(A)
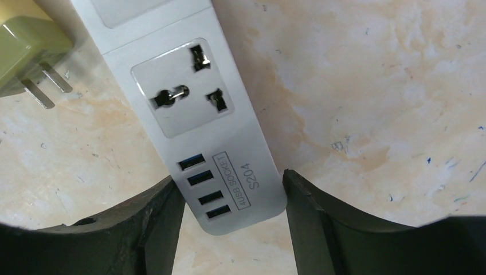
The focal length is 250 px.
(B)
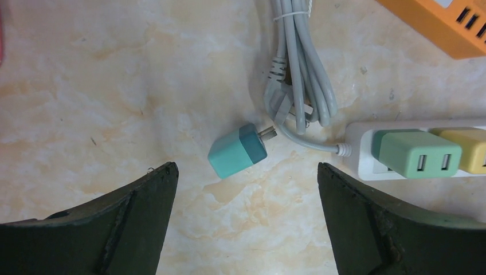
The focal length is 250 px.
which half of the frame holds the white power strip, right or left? Right.
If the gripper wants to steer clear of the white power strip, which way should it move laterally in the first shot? Right.
